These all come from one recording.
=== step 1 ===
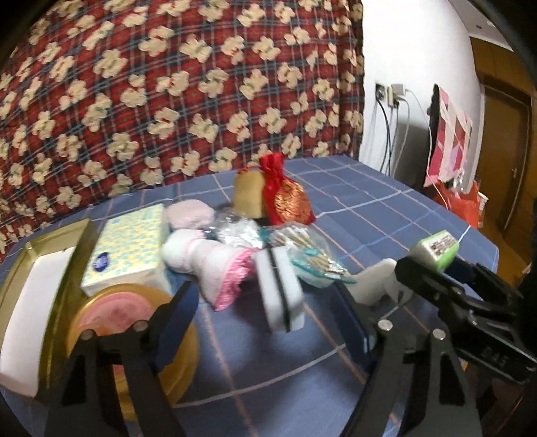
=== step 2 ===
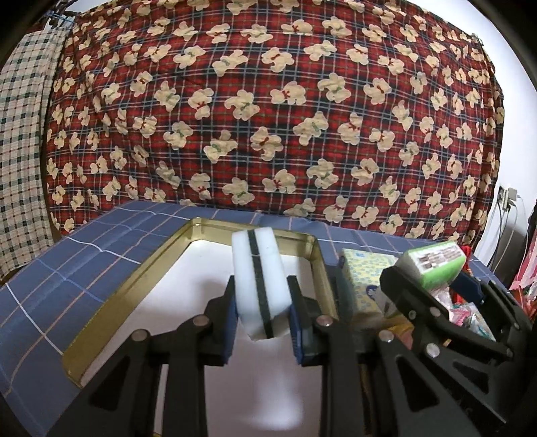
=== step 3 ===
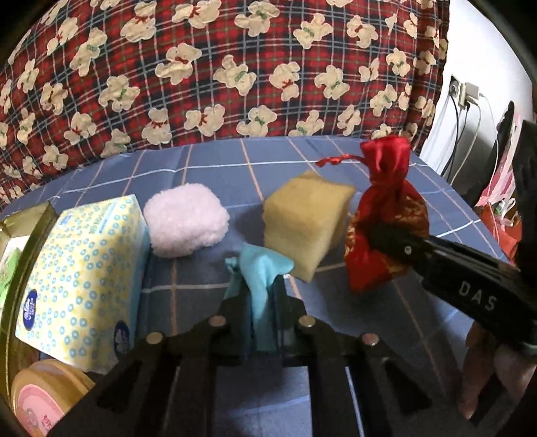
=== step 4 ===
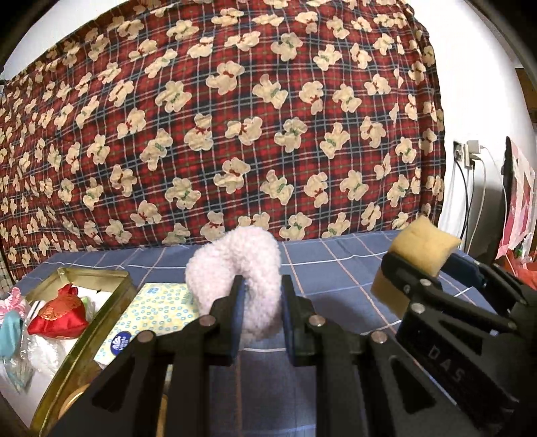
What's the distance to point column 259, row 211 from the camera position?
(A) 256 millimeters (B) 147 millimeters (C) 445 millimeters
C
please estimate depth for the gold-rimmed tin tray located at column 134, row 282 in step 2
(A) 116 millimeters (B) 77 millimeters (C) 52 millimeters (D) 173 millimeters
D
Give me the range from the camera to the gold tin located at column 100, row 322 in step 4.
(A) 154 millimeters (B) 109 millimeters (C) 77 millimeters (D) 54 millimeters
A
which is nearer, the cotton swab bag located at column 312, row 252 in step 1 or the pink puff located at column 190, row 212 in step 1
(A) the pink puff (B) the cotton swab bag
B
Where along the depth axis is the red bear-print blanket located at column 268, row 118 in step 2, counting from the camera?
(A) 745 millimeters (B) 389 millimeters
B
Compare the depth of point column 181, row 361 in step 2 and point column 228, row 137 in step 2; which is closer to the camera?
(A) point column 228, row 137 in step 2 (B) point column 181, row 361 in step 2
B
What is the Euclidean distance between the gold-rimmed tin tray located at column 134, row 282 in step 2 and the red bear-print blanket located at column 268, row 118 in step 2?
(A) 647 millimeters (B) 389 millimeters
B
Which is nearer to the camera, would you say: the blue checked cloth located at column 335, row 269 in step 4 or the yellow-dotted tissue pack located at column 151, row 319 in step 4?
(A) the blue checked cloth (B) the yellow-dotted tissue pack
B
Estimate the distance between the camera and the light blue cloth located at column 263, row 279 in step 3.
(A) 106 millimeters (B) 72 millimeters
A
